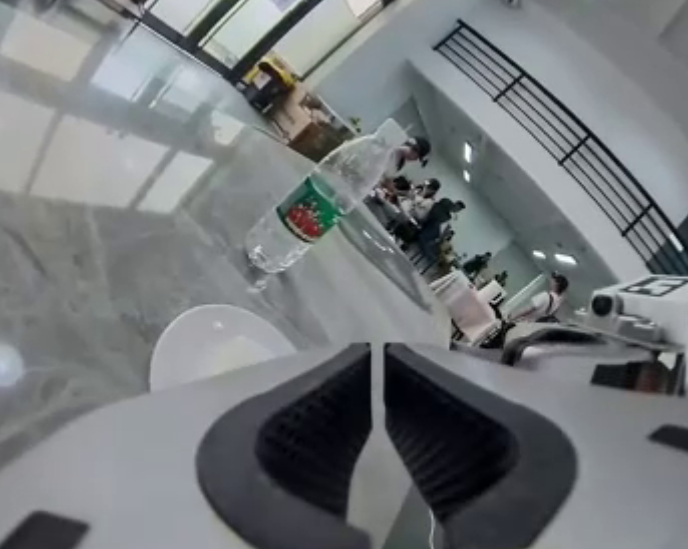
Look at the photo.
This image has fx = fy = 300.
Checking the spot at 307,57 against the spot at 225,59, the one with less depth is the spot at 225,59.
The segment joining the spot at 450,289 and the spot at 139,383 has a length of 2.94 meters.
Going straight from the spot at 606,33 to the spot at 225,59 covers 6.31 meters.
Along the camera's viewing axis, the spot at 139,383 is 0.19 meters out.
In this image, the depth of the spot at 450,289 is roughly 2.90 meters.
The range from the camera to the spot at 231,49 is 3.00 meters.
